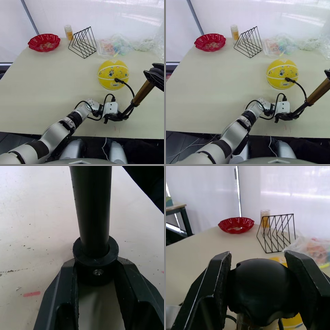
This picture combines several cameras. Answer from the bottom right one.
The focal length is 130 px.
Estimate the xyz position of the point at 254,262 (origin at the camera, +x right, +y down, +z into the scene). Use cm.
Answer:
(0.4, 0.9, 8.4)

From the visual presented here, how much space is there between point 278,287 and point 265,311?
13 mm

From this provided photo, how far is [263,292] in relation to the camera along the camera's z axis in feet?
0.215

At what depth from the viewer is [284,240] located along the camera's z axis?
726mm

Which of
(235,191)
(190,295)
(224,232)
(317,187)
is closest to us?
(190,295)

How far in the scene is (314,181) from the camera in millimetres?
683

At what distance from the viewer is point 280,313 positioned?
6.3cm

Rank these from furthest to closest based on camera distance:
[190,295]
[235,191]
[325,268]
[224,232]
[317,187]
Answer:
[235,191], [224,232], [317,187], [325,268], [190,295]

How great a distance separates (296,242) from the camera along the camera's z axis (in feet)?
2.116

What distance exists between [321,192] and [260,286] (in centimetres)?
77.7

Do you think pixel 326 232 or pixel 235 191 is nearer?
pixel 326 232

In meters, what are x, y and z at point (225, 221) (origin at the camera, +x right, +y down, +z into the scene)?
(-0.159, -0.192, 0.955)

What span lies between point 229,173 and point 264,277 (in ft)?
3.815

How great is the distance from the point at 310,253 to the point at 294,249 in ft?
0.218

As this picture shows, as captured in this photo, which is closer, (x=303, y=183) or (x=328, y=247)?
(x=328, y=247)

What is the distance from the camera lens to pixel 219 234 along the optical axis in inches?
33.98

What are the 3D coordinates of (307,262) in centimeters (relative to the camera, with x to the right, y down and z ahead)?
(3.2, 0.8, 7.3)

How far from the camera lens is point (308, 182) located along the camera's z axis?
703 millimetres

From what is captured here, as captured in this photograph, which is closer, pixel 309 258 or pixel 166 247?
pixel 309 258

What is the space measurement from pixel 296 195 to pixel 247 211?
411 mm

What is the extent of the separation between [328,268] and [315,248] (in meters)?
0.113

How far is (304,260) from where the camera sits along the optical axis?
74 mm

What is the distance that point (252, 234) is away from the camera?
33.10 inches
